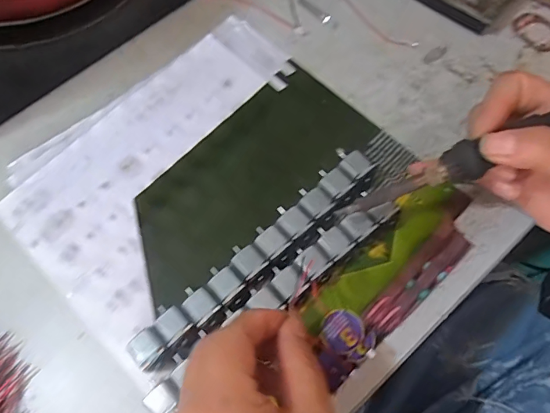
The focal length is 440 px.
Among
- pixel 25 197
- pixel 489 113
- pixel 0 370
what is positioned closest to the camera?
pixel 489 113

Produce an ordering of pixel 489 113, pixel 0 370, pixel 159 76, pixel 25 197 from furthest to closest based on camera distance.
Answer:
pixel 159 76 > pixel 25 197 > pixel 0 370 > pixel 489 113

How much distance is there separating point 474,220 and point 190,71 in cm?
23.9

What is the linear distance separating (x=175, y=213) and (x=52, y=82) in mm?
148

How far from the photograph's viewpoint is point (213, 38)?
1.167 ft

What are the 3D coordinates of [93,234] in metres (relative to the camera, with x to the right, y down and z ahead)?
(-0.125, 0.019, 0.301)

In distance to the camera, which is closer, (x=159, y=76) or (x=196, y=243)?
(x=196, y=243)

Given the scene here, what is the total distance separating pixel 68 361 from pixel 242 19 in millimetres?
288

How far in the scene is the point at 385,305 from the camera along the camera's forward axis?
10.96 inches

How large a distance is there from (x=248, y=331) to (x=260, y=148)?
15.7 centimetres

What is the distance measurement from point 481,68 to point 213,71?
0.21 m

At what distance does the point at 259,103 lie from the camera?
335 mm

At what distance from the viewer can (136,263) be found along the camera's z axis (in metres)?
0.29

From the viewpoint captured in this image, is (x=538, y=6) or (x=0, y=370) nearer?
(x=0, y=370)

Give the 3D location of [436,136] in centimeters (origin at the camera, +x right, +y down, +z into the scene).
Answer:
(12.0, -5.1, 32.5)

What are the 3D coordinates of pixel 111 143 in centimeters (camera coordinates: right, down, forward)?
(-12.1, -4.6, 32.5)

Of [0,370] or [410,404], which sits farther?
[410,404]

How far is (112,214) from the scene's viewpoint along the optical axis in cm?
30.6

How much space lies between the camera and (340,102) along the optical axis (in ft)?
1.11

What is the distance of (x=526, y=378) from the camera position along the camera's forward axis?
37.2 cm

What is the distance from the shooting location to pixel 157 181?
31.4cm

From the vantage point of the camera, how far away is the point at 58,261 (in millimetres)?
296

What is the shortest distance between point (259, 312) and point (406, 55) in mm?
248
